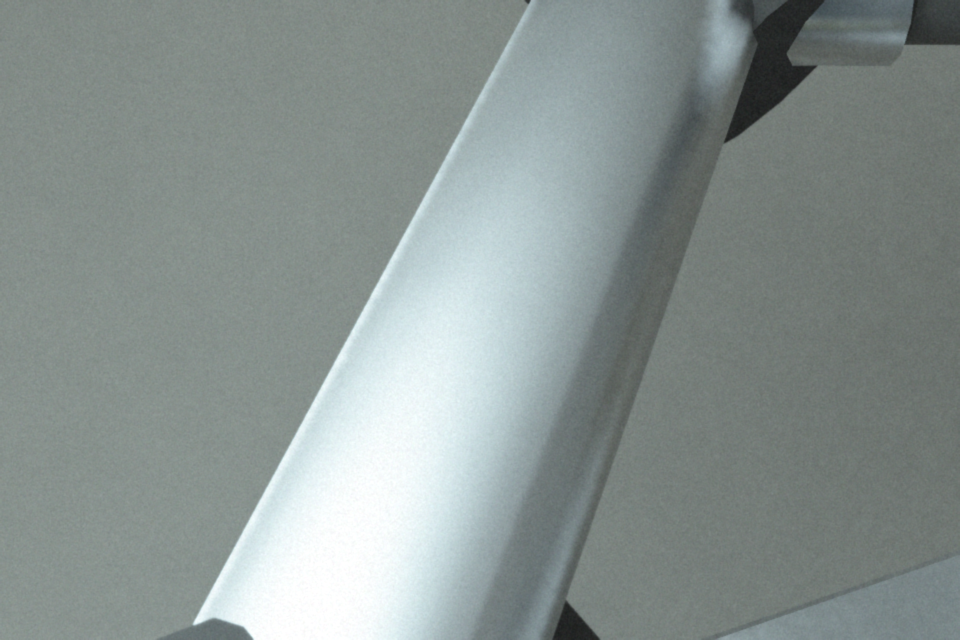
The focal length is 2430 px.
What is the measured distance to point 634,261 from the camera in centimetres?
58.1

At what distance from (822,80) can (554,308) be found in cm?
105.2

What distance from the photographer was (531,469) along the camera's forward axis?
50.1 cm

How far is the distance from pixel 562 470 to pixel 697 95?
0.569ft

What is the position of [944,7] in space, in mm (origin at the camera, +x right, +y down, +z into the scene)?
(145, -97, 757)

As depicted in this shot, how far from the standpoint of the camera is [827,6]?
74.8 centimetres

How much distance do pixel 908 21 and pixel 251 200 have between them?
82.6cm

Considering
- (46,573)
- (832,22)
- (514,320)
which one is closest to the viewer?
(514,320)

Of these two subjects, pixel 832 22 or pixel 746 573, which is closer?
pixel 832 22

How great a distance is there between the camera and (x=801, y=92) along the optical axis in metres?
1.56

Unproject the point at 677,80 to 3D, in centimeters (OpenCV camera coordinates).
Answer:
(5.3, -6.4, 64.7)

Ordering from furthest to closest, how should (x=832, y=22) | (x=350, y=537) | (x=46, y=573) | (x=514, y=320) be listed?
1. (x=46, y=573)
2. (x=832, y=22)
3. (x=514, y=320)
4. (x=350, y=537)

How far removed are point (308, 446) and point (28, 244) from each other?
1.05 metres

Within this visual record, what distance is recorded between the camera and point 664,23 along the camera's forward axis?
663mm

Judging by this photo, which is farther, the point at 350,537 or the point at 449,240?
the point at 449,240

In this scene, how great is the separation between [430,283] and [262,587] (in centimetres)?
11.1

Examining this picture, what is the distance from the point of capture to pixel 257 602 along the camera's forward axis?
453 mm

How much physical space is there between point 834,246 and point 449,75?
0.27 m

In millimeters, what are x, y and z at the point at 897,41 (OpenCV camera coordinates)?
(130, -87, 759)

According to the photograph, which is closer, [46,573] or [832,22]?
[832,22]

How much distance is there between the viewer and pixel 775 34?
2.420 feet

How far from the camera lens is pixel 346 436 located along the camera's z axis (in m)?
0.50

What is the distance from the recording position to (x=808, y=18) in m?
0.75
